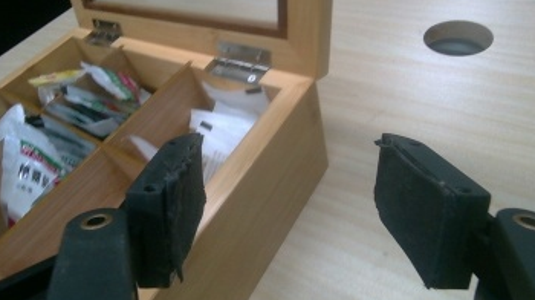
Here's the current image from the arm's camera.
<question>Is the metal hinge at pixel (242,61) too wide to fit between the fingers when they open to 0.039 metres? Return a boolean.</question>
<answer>False</answer>
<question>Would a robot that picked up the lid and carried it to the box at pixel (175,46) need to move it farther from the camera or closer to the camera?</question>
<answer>Closer.</answer>
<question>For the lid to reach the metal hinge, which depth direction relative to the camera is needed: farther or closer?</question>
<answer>Closer.</answer>
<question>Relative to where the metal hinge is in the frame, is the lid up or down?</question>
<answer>Up.</answer>
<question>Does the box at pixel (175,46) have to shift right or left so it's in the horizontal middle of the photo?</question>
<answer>Right.</answer>
